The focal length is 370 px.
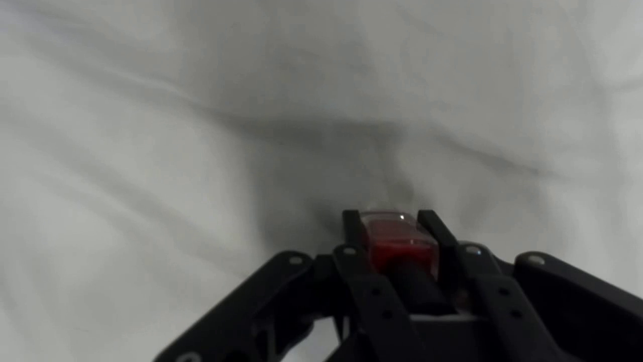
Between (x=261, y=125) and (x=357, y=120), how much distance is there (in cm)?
4.4

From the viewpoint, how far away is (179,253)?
0.596 ft

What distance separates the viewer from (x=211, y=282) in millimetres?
185

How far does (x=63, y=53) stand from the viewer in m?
0.161

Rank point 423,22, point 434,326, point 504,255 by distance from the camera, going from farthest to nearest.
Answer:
point 504,255 > point 423,22 > point 434,326

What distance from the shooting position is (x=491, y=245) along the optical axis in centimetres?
18.4

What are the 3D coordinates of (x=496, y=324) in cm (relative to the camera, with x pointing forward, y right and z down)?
(8.5, 4.0, 3.2)

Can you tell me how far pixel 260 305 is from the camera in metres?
0.098

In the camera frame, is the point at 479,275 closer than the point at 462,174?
Yes

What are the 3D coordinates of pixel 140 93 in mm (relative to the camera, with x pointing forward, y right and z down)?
(166, -82, -41)

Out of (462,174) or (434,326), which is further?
(462,174)

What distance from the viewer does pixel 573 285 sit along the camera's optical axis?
0.349 feet

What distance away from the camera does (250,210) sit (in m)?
0.178

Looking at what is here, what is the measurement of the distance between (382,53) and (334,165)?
0.181 ft

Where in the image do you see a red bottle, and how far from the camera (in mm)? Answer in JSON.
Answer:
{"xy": [402, 249], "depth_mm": 141}

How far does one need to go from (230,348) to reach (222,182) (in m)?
0.102

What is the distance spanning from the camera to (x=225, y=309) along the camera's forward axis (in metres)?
0.096
